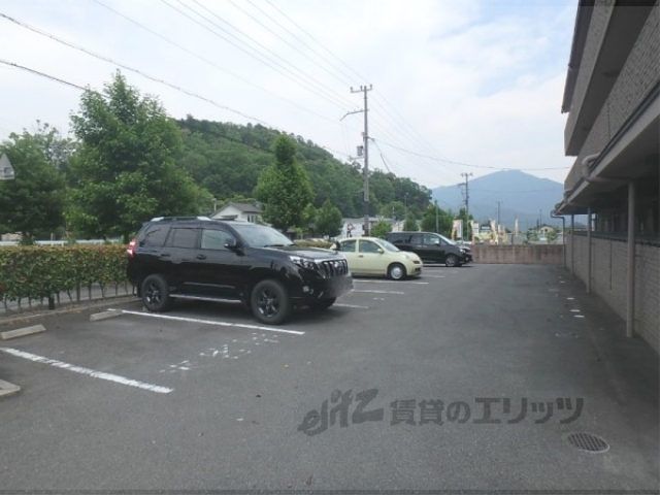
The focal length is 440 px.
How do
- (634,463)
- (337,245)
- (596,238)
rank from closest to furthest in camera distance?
(634,463) < (596,238) < (337,245)

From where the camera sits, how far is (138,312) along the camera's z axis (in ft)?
28.4

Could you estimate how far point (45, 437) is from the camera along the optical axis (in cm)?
351

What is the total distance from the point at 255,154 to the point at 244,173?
7.33 meters

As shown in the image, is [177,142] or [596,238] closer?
[596,238]

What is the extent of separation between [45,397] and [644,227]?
13.0 metres

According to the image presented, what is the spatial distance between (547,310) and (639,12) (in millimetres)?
5477

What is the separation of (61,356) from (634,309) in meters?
8.39

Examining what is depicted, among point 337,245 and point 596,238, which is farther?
point 337,245

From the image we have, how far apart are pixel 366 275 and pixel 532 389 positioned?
38.2ft

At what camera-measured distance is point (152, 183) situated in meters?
15.5

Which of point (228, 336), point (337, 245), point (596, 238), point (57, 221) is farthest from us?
point (57, 221)

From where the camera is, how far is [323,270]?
7.68 m

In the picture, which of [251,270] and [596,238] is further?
[596,238]

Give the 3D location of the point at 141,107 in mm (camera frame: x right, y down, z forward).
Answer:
(-6951, -5161, 16312)

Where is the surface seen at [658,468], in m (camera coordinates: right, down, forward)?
(2.23, 1.50, 3.00)

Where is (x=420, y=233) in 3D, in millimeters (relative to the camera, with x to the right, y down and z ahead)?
(4603, -710, 22531)

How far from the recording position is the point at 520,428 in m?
3.62

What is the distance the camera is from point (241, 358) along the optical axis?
566 centimetres

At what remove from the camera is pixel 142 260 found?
29.0 ft

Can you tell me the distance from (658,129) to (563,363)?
2.94 m

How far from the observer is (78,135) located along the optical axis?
15.7 m

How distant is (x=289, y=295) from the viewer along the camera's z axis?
7.39 m
